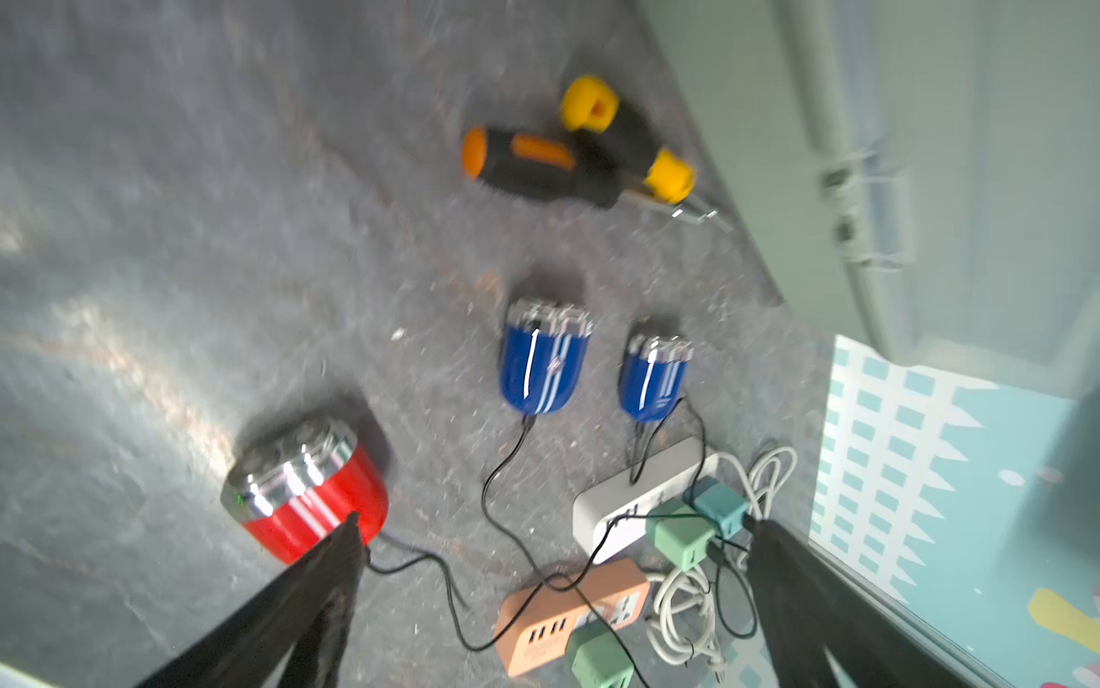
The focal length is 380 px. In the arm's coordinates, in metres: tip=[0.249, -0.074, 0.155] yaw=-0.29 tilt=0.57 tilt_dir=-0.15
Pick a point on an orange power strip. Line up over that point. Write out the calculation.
Orange power strip: at (616, 586)
Going straight down, the gripper lands at: (409, 336)
Gap right in the image ≈ 0.149 m
Gap up in the image ≈ -0.273 m
Image right, in the arm's axes = (cos(yaw), sin(yaw)) = (cos(-0.29), sin(-0.29)) = (0.958, -0.286)
Image up, in the arm's axes = (-sin(yaw), cos(yaw)) = (0.286, 0.958)
Move = gap right × image right + gap up × image up = 0.149 × (0.958, -0.286) + (-0.273) × (0.286, 0.958) = (0.065, -0.304) m
Goal = tip + move = (0.249, -0.074) + (0.065, -0.304) = (0.314, -0.378) m
Length of the move = √(0.065² + (-0.304)²) = 0.311 m
Lined up already (within 0.02 m)? 0.311 ≥ 0.02, so no
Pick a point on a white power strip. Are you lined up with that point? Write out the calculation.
White power strip: at (616, 497)
Going straight down, the gripper lands at: (409, 336)
Gap right in the image ≈ 0.145 m
Gap up in the image ≈ -0.169 m
Image right, in the arm's axes = (cos(yaw), sin(yaw)) = (cos(-0.29), sin(-0.29)) = (0.958, -0.286)
Image up, in the arm's axes = (-sin(yaw), cos(yaw)) = (0.286, 0.958)
Move = gap right × image right + gap up × image up = 0.145 × (0.958, -0.286) + (-0.169) × (0.286, 0.958) = (0.091, -0.203) m
Goal = tip + move = (0.249, -0.074) + (0.091, -0.203) = (0.340, -0.277) m
Length of the move = √(0.091² + (-0.203)²) = 0.222 m
Lined up (within 0.02 m)? 0.222 ≥ 0.02, so no
